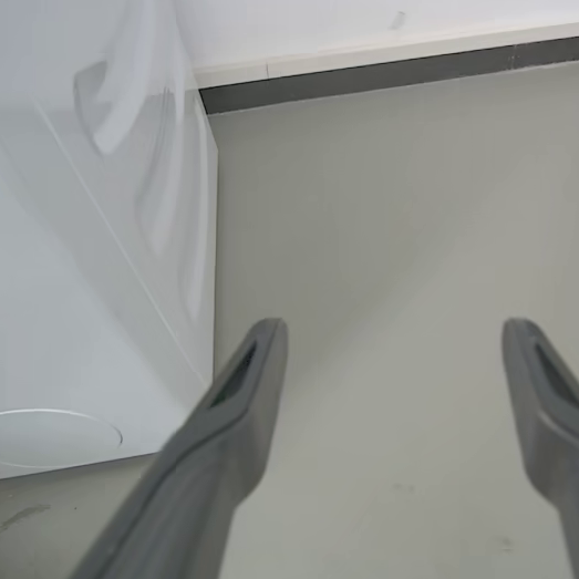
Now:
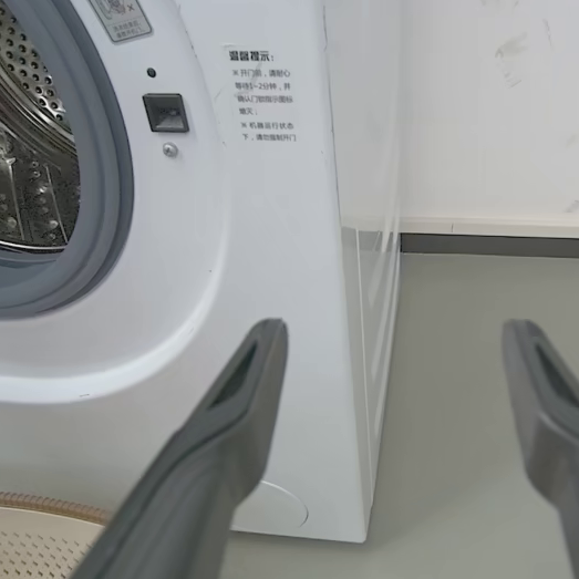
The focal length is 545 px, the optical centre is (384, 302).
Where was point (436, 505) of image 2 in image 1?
[289, 383]
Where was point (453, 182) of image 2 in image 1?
[249, 10]
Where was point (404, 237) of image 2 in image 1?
[207, 94]
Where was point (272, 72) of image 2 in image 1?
out of view
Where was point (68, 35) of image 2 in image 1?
out of view
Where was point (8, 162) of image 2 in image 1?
out of view
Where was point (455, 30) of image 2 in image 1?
out of view
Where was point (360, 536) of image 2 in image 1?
hidden
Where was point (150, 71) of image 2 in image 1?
out of view
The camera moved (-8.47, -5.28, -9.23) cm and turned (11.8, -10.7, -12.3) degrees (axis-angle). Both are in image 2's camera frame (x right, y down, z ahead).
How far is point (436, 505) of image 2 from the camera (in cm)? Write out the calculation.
Match in image 1: (289, 383)
Lens distortion: small
Without the rotation = (289, 383) rotated by (-11.8, 10.7, 12.3) degrees = (361, 488)
Disparity in x = 361 - 436 = -75 px
Pixels from centre = 361 - 384 = -23 px
Depth = (focal length × move right - pixels from centre × move ahead) / disparity = (545 × (-8.47) - (-23) × (-9.23)) / (-75) = (-4616.15 - 212.29) / (-75) = -4828.44 / (-75) = 64.4 cm
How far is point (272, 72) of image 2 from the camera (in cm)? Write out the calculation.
Match in image 1: out of view, so can't triangulate
Estimated depth ≈ 27.1 cm
